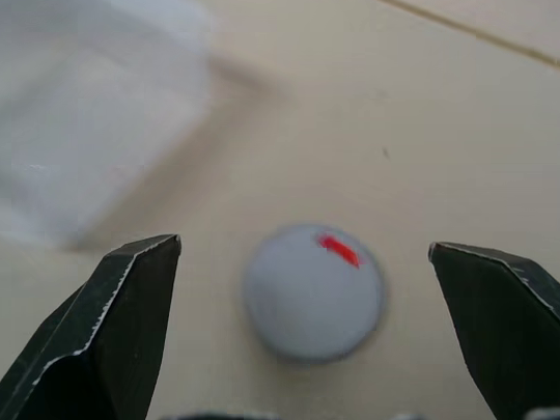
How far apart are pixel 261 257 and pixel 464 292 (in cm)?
6.4

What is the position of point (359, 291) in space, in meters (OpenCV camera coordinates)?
(0.024, 0.025, 0.127)

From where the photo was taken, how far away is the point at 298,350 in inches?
4.62

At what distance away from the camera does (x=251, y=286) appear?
0.127 meters

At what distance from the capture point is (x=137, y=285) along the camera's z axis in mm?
72

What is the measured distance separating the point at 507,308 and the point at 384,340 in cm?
5.3

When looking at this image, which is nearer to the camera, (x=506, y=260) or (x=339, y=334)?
(x=506, y=260)

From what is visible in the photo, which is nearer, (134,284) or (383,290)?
(134,284)

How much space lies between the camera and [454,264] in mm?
91

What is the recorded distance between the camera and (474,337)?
0.270 feet

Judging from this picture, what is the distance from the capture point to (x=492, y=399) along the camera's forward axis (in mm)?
77

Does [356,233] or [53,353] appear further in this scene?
[356,233]

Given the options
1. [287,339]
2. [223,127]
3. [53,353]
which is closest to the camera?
[53,353]

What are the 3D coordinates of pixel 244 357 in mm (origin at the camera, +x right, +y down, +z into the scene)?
(-10, 42, 116)

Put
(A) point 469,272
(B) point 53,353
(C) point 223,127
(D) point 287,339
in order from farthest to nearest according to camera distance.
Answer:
(C) point 223,127 > (D) point 287,339 > (A) point 469,272 > (B) point 53,353

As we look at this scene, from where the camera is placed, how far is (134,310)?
0.069 metres

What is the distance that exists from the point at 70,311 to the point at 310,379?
73 mm

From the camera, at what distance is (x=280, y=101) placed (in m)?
0.182

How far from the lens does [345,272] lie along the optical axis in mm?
130

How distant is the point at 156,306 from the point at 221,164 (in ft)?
0.287

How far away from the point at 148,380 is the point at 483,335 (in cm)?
6.5

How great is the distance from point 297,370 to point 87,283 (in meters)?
0.068

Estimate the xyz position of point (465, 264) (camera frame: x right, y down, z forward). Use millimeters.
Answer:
(39, 12, 87)
